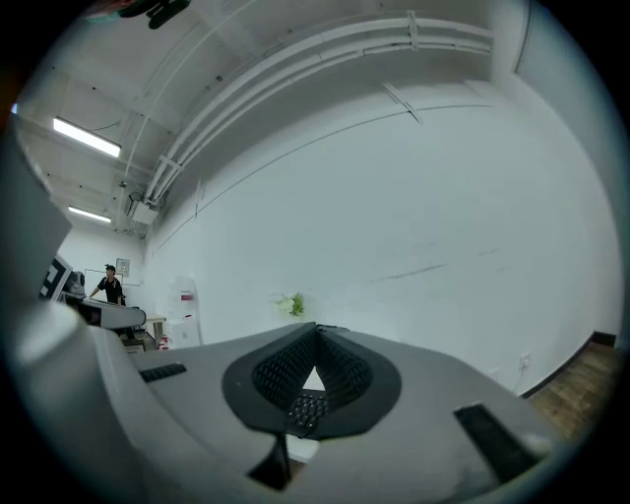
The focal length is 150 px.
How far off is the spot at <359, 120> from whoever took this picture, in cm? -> It's about 92.8 centimeters away.
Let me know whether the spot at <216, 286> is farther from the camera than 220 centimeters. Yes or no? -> No
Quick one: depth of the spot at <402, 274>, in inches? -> The spot at <402, 274> sits about 26.3 inches away.
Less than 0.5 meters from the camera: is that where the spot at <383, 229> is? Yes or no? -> No
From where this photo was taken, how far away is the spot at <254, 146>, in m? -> Close to 1.383 meters.
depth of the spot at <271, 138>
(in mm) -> Maybe 1293 millimeters.
